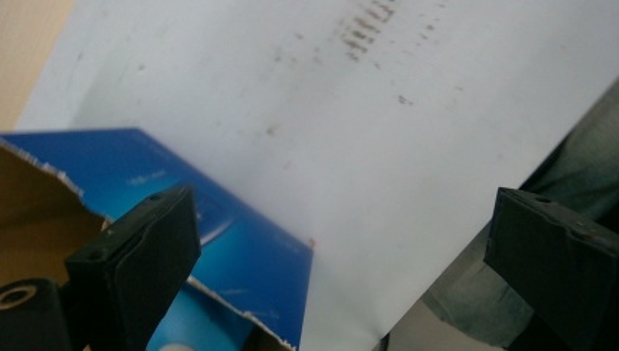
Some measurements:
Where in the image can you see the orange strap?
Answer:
The camera can't see the orange strap from here.
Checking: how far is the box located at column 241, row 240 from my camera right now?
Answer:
294 millimetres
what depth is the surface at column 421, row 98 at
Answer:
332 millimetres
